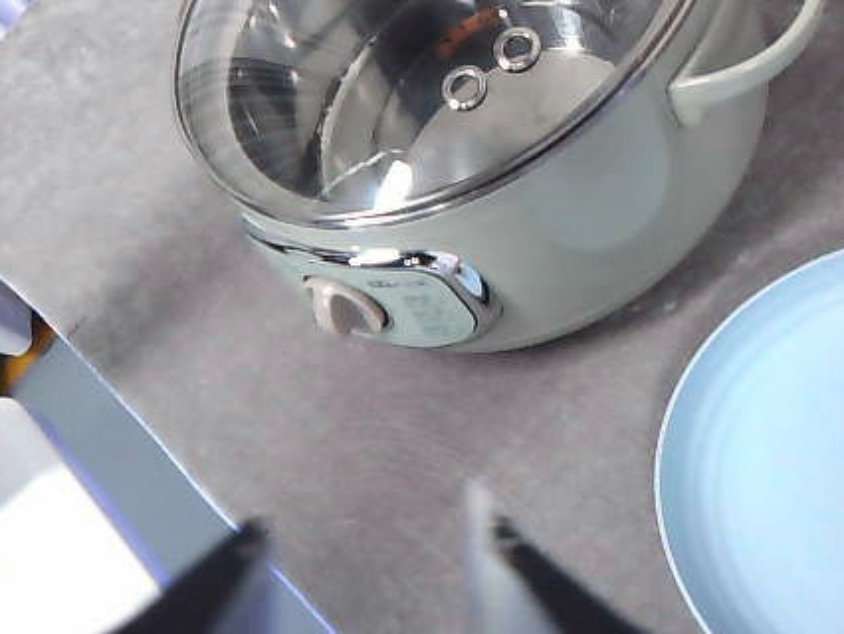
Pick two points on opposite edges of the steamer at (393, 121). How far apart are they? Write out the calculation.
Real size ≈ 25.0 cm
Edges: (177, 121), (763, 121)
Size in the image = 763 − 177 = 586 px
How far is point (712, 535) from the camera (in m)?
0.347
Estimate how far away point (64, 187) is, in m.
0.640
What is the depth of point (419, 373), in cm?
44.8
